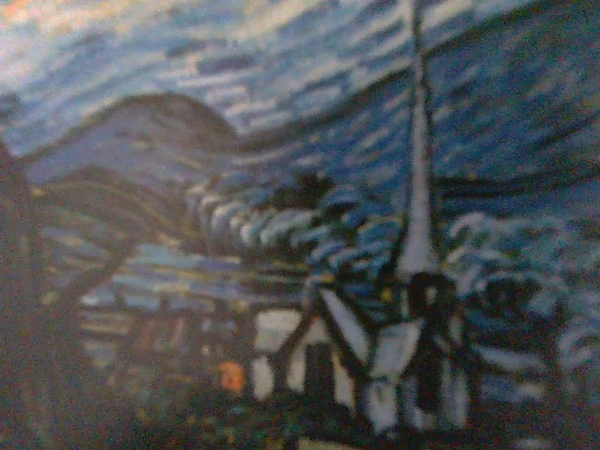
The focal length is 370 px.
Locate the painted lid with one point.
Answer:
[309,234]

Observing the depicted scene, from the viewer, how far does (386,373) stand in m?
0.041
